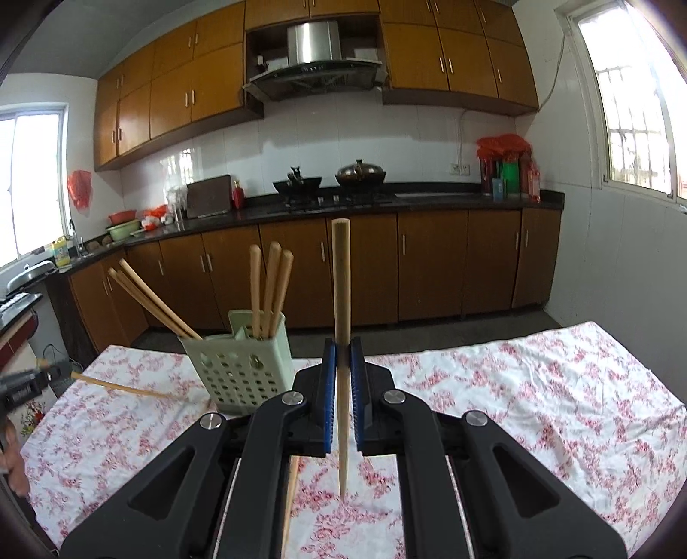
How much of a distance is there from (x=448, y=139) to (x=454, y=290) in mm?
1125

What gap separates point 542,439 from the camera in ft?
0.72

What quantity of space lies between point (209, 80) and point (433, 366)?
195.7 centimetres

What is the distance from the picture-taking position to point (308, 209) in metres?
1.40

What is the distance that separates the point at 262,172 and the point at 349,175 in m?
0.75

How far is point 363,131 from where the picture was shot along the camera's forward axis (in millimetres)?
1686

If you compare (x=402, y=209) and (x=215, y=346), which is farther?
(x=402, y=209)

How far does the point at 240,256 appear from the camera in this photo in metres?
1.45

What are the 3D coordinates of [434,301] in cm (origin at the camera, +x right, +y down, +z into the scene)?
(54.7, 13.1, 152.3)

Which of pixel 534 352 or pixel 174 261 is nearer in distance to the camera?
pixel 534 352

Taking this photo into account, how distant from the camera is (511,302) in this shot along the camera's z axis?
1.51 m

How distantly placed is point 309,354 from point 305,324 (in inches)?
8.54

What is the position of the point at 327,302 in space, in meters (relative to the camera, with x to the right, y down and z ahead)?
(-0.091, 0.132, 1.542)

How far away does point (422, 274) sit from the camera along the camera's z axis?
1461 mm

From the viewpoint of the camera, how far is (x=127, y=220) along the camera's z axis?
1.71 metres

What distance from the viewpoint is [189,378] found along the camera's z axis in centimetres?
39.6

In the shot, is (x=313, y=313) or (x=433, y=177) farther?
(x=433, y=177)

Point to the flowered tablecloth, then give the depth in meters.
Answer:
[515, 408], 0.284 meters

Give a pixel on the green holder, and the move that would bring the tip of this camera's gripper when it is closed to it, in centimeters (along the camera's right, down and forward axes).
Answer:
(240,369), offset (-12.4, 7.1, 15.9)
